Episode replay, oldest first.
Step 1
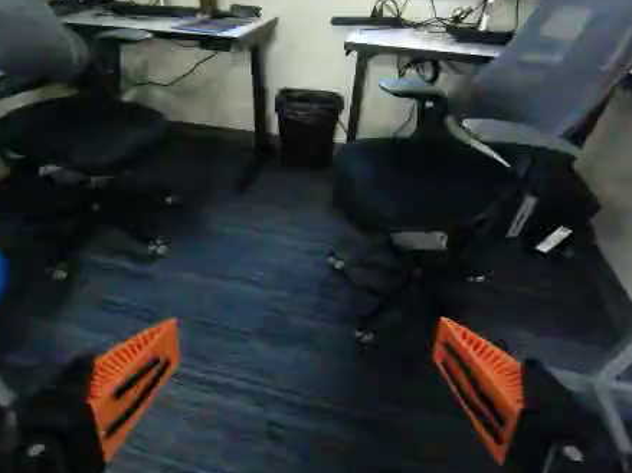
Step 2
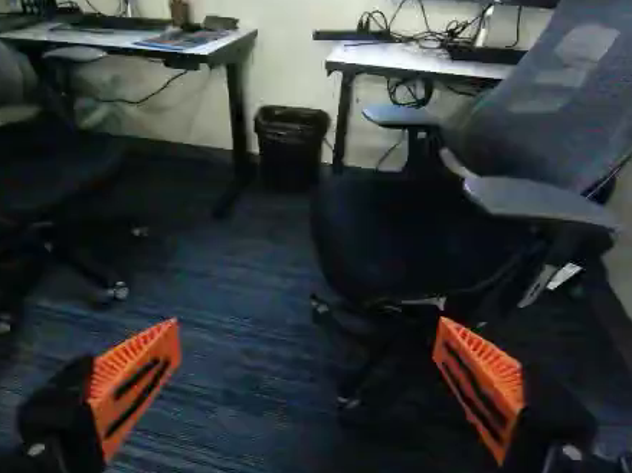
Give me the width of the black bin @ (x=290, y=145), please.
0.33 meters
